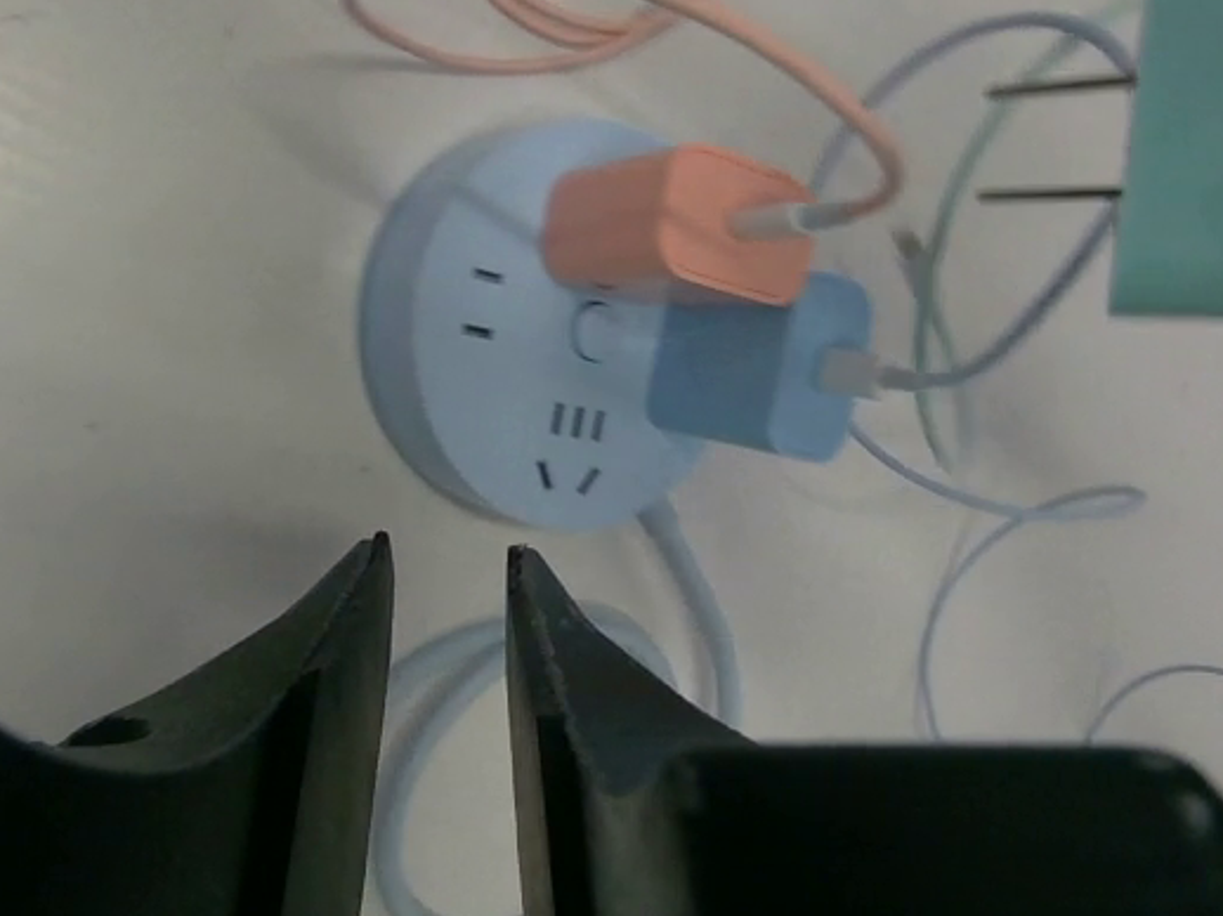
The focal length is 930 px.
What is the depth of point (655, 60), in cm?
25.8
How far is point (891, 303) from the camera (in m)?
0.327
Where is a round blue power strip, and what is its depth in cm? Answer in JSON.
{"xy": [506, 376], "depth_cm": 21.5}
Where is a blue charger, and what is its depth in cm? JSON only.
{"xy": [737, 364], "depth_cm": 21.3}
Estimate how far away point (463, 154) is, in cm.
22.9
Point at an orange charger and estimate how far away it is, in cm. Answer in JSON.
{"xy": [638, 225], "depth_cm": 18.4}
